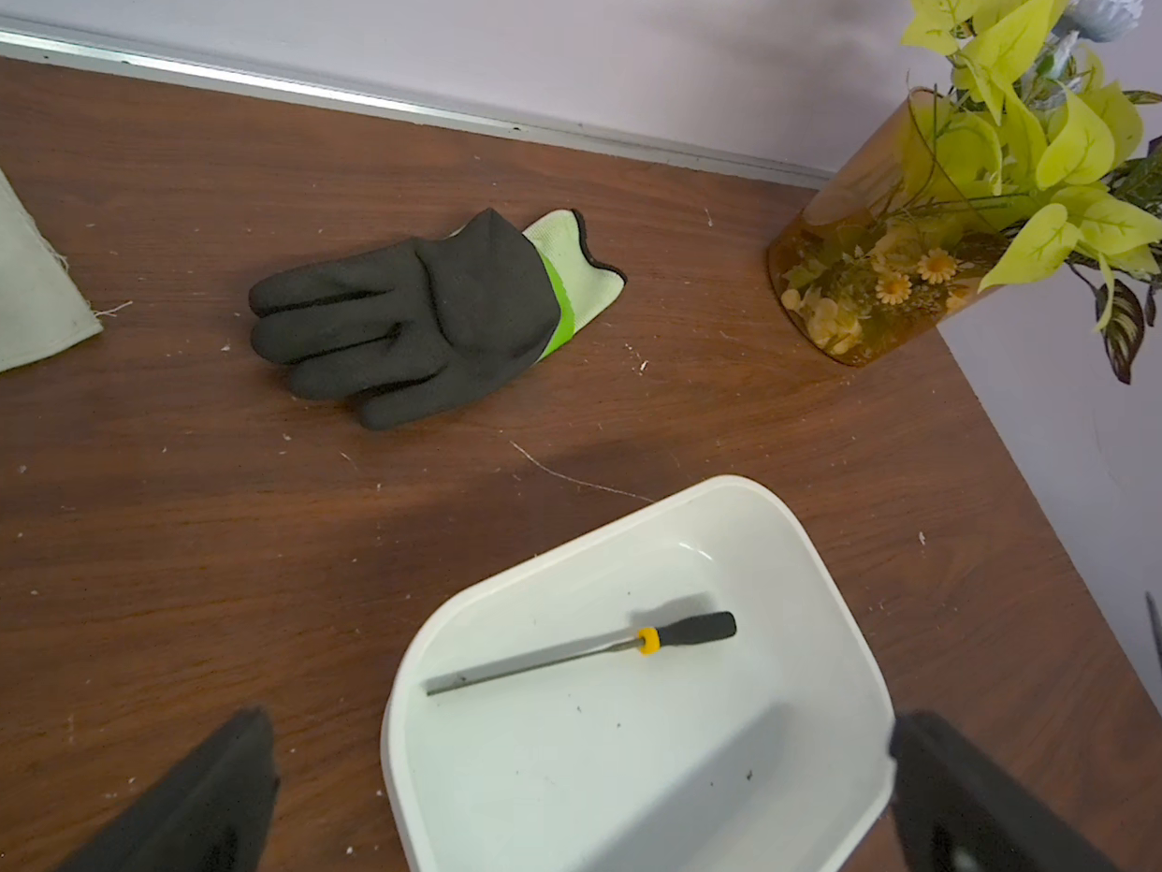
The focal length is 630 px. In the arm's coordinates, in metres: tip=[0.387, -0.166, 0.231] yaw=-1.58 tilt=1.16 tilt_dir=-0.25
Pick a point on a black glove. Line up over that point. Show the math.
Black glove: at (414, 325)
Spot straight below the gripper: (318, 809)
Offset right in the picture ≈ 0.000 m
Offset up in the picture ≈ 0.207 m
Picture right, in the arm's axes = (cos(yaw), sin(yaw)) = (cos(-1.58), sin(-1.58)) = (-0.009, -1.000)
Picture up, in the arm's axes = (-sin(yaw), cos(yaw)) = (1.000, -0.009)
Move = offset right × picture right + offset up × picture up = 0.000 × (-0.009, -1.000) + 0.207 × (1.000, -0.009) = (0.207, -0.002) m
Goal = tip + move = (0.387, -0.166) + (0.207, -0.002) = (0.594, -0.168) m
Distance to move = √(0.207² + (-0.002)²) = 0.207 m
Lined up to begin with (within 0.02 m)? 0.207 ≥ 0.02, so no
